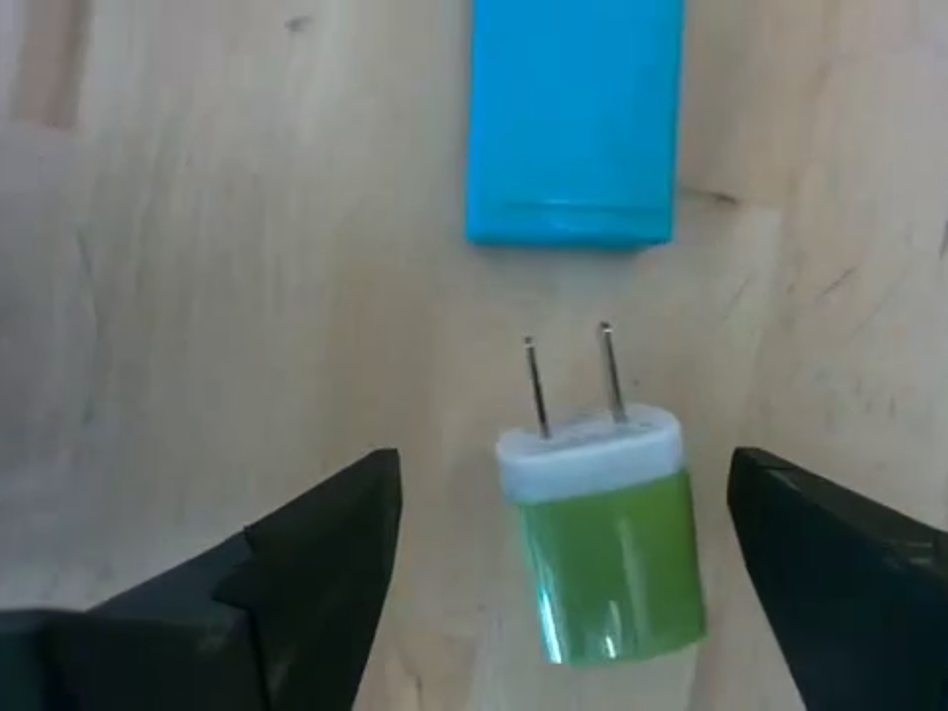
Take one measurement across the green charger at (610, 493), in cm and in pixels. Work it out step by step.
Real size ≈ 2.5 cm
Endpoints: (517, 509), (688, 481)
Size in pixels = √((688 − 517)² + (509 − 481)²) = 173 px
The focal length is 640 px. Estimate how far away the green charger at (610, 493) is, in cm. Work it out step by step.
Depth = focal length × real size / size in pixels = 640 × 2.5 / 173 = 9.2 cm
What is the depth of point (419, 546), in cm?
11.5
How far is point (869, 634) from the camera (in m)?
0.07
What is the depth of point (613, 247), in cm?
11.0
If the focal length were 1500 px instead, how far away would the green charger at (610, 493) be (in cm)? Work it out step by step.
Depth = focal length × real size / size in pixels = 1500 × 2.5 / 173 = 21.7 cm
